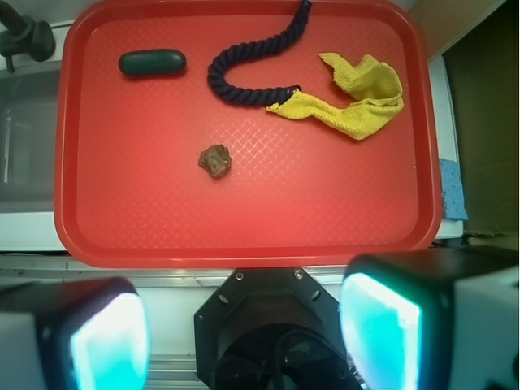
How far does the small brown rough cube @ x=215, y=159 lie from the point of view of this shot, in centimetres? Approx. 26.0 centimetres
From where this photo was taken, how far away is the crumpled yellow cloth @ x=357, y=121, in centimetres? Approx. 27.3 centimetres
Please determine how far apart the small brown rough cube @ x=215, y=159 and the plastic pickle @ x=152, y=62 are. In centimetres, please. Approx. 12.9 centimetres
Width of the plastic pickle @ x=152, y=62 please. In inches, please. Approx. 1.0 inches
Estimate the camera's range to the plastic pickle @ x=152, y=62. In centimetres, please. Approx. 27.7 centimetres
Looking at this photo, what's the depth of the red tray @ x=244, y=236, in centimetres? Approx. 28.3 centimetres
